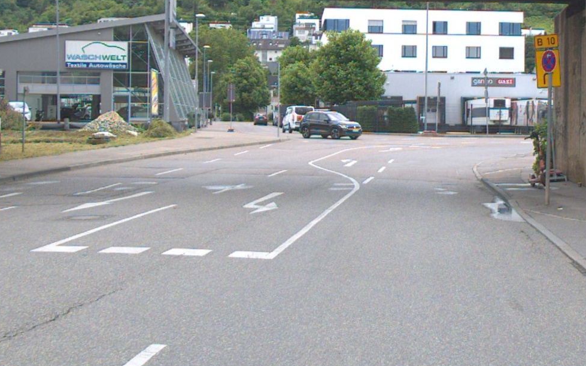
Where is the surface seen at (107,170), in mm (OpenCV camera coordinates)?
(-5489, -363, 29260)

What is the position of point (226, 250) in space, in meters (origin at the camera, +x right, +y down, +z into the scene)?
(-0.77, 0.76, 11.50)

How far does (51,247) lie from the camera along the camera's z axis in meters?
11.9

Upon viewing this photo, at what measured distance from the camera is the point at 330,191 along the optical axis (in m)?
21.3

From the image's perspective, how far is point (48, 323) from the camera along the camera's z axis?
25.0 ft

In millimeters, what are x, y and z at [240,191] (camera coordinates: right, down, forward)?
(-1132, 168, 21281)

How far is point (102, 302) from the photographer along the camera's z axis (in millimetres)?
8391

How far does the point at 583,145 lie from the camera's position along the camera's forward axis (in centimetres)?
2199

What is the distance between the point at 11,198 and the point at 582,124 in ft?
41.5

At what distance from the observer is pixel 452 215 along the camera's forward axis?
53.6 ft

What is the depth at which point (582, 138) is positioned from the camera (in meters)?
22.0

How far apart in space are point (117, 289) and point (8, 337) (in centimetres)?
190

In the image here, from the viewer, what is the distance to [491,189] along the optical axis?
904 inches

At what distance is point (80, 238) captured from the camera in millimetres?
12733

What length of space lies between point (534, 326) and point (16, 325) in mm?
3884

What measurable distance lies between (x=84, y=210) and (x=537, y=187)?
34.5 ft
